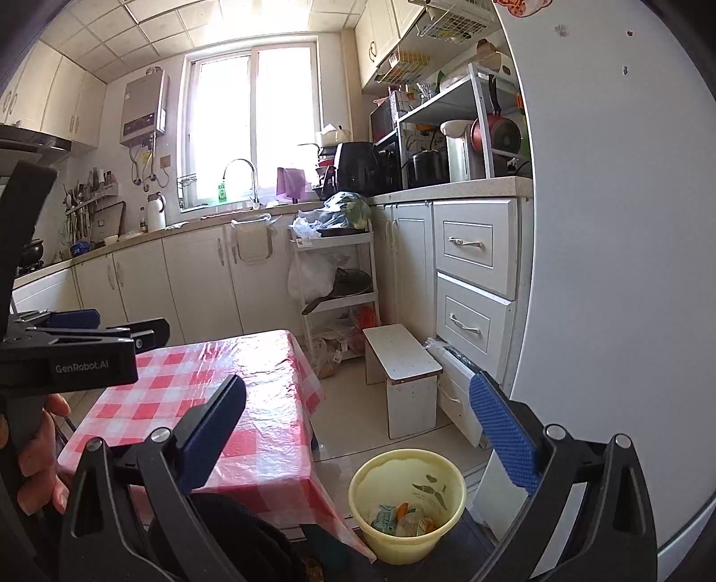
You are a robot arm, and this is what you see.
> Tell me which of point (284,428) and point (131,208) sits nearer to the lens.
Point (284,428)
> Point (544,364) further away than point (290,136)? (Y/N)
N
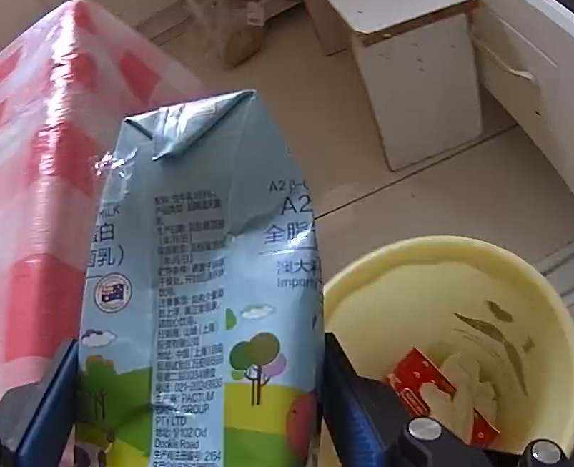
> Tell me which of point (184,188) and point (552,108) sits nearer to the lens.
Point (184,188)
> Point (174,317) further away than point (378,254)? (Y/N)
N
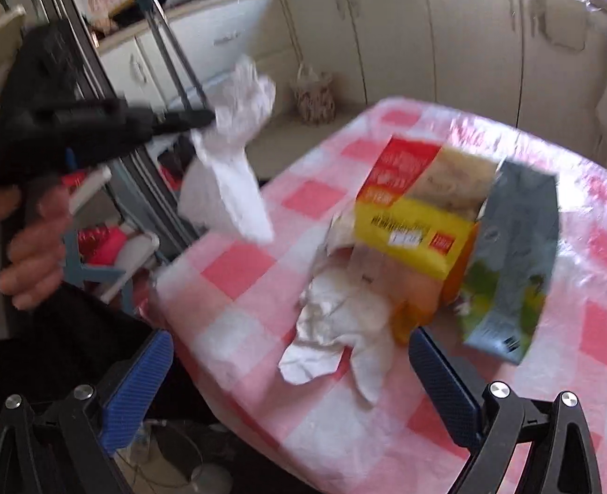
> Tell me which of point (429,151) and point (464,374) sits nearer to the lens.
Point (464,374)
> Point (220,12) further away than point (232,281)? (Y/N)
Y
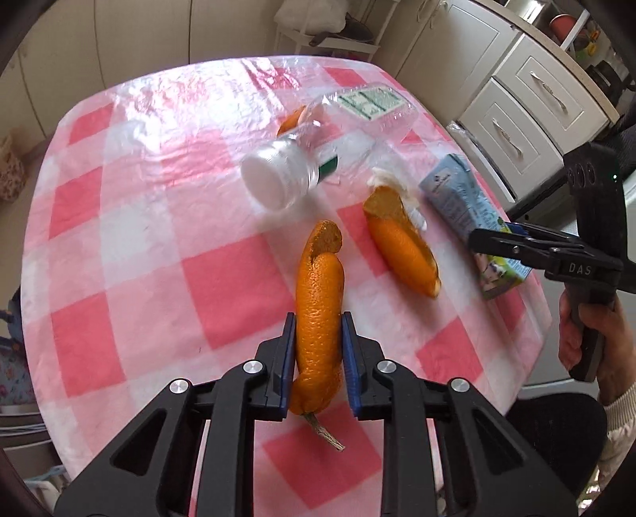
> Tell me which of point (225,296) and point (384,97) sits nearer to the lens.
Point (225,296)
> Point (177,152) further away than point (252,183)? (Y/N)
Y
